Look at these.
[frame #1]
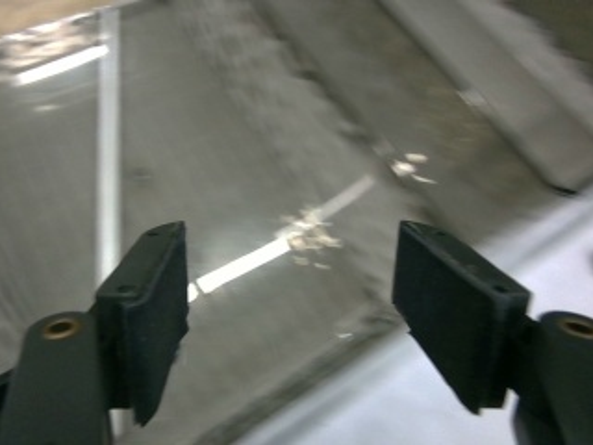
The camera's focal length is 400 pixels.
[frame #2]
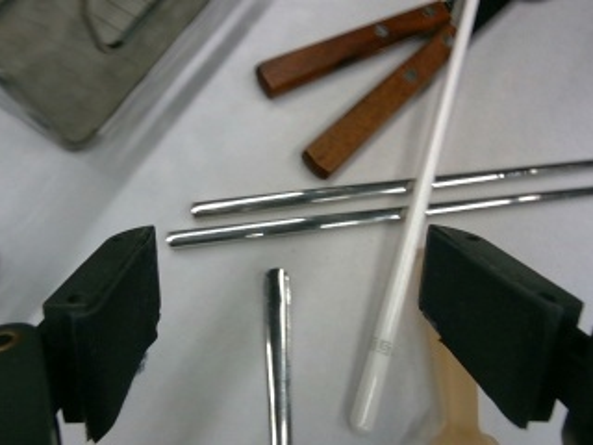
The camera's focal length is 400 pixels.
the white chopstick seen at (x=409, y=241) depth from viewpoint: 6.8 inches
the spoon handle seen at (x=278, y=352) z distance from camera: 6.2 inches
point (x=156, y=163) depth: 6.7 inches
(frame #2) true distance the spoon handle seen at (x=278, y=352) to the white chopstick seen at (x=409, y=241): 2.8 inches
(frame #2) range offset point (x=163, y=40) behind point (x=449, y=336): 3.1 inches
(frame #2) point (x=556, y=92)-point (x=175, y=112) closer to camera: Point (x=175, y=112)
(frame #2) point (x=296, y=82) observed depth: 7.1 inches
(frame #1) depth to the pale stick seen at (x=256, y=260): 8.1 inches
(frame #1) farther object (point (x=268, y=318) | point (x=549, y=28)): Point (x=549, y=28)
